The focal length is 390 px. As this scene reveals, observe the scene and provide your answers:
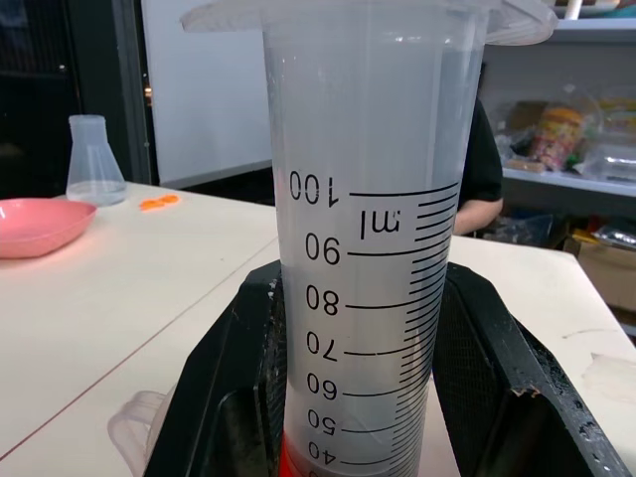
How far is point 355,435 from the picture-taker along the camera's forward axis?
8.0 centimetres

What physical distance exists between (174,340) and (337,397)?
27.1 cm

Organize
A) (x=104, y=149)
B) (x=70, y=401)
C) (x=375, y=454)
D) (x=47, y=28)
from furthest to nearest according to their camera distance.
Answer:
(x=47, y=28), (x=104, y=149), (x=70, y=401), (x=375, y=454)

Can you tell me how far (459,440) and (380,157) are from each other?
54mm

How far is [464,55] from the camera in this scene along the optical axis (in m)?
0.06

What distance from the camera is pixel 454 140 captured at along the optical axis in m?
0.06

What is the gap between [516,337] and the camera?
0.210 ft

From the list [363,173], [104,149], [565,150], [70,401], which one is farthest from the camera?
[565,150]

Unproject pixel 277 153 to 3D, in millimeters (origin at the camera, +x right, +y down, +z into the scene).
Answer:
(-7, -15, 68)

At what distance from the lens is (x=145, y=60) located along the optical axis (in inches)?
36.97

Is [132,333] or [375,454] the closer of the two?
[375,454]

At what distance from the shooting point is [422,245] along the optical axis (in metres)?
0.07

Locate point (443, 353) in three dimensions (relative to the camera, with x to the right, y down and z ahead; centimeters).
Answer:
(2.5, 2.3, 7.9)

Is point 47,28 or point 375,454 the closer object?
point 375,454

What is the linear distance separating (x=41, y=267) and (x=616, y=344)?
0.58 metres

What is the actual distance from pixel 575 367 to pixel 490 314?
0.33 m

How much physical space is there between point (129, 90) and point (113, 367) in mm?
844

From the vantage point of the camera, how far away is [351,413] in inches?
3.08

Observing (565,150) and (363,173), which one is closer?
(363,173)

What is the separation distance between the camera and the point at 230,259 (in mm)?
452

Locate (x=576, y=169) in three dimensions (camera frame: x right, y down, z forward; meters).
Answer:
(0.829, -0.231, 1.244)

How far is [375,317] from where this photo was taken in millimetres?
69

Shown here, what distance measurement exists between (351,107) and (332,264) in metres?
0.03
